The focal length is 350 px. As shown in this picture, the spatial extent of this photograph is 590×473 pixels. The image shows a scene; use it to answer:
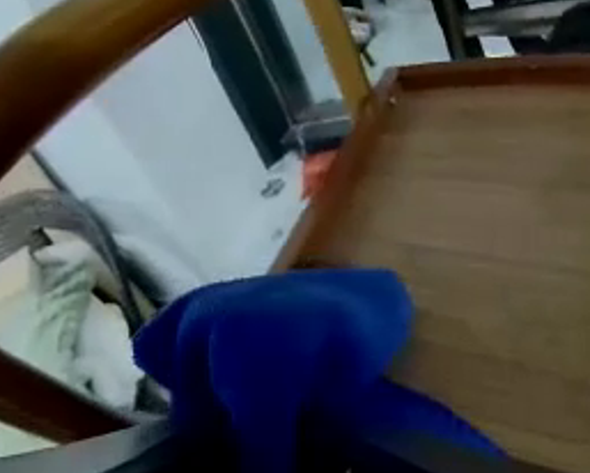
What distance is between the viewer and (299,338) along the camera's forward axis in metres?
0.103

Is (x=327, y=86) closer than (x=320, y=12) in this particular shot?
No

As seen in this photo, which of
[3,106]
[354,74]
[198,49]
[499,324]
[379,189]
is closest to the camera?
[3,106]

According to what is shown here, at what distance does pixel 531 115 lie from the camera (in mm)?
168

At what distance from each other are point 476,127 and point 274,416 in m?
0.179

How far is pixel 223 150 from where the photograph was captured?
2.135 ft

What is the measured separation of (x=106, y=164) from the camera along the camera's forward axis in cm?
53.6

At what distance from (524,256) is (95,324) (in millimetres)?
570

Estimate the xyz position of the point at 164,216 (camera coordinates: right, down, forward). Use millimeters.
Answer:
(-228, -35, 580)

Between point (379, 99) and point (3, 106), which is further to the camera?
point (379, 99)

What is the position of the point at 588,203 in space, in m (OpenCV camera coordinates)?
(0.127, -0.015, 0.126)

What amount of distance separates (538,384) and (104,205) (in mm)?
770

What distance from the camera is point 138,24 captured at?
0.294 feet

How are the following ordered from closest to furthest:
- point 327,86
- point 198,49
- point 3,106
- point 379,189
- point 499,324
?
point 3,106
point 499,324
point 379,189
point 198,49
point 327,86

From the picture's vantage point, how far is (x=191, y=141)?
584 millimetres

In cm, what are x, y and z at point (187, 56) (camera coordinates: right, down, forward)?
(-18.5, -31.8, 55.2)

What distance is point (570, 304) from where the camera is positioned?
0.354 feet

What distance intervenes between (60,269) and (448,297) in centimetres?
67.7

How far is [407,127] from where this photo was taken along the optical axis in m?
0.204

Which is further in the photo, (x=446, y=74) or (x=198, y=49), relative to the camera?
(x=198, y=49)

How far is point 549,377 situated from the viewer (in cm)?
9.7

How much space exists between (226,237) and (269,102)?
1.018 feet

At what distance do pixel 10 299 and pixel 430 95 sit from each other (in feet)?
2.094
